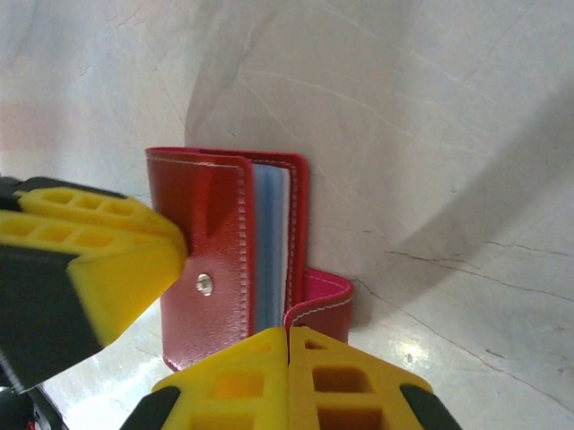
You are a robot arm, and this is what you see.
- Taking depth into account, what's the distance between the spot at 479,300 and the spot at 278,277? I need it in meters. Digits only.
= 0.063
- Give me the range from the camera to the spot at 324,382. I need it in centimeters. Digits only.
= 7.3
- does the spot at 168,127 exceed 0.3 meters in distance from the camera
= No.
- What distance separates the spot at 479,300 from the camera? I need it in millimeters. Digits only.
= 96
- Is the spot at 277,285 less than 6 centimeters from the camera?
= No.
